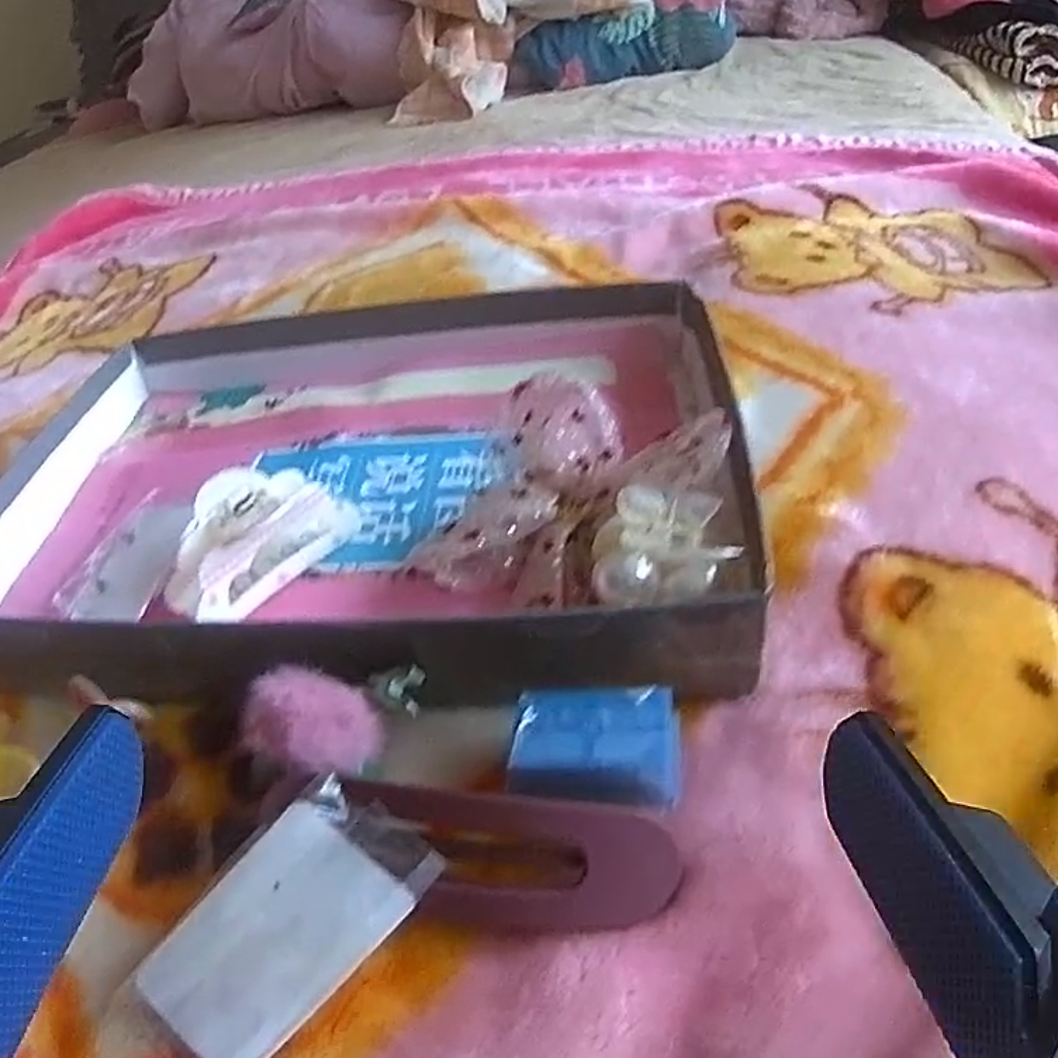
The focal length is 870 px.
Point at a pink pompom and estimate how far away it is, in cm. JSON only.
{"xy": [314, 723], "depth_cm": 22.3}
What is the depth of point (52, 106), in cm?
241.3
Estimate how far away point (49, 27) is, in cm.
225.1
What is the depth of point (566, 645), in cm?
23.3
